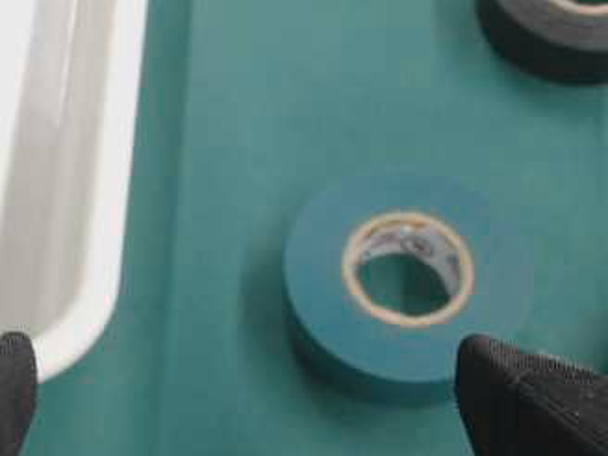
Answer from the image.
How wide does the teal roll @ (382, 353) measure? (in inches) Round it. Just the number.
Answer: 3
